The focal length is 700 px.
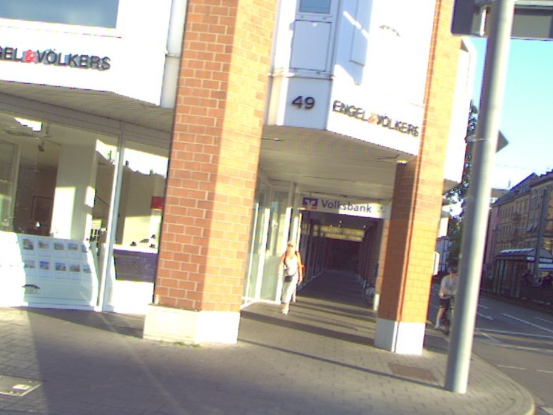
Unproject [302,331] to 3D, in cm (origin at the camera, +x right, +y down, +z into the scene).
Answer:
(47, 226, 1323)

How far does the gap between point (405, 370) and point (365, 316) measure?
9.37 meters

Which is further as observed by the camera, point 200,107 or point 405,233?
point 405,233

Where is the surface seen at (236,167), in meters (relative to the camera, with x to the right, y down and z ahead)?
(-0.59, -0.55, 10.18)

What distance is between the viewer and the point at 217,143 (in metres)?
9.98

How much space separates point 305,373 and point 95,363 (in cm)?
265

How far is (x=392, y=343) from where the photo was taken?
42.1 ft

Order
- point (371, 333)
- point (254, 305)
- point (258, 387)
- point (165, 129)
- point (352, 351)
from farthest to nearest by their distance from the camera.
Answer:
point (254, 305), point (371, 333), point (165, 129), point (352, 351), point (258, 387)

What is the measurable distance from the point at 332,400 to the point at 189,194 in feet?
12.5

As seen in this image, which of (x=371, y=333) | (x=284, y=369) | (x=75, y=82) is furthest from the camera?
(x=371, y=333)

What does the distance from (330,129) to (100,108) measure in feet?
11.9

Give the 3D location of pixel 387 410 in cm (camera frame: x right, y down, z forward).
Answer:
(114, 203, 737)

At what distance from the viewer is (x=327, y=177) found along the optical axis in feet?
56.2

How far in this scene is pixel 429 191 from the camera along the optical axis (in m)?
13.1

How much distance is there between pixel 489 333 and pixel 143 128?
13.1 m

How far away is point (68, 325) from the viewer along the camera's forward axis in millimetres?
9740

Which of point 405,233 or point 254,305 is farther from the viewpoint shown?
point 254,305

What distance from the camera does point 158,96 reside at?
1003 cm

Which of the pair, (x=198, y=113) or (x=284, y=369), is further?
(x=198, y=113)

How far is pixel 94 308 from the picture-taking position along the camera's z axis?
1184 cm

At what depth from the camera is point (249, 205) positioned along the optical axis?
10.4 metres

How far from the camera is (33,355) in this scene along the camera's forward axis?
7551mm

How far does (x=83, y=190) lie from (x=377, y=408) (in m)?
8.88
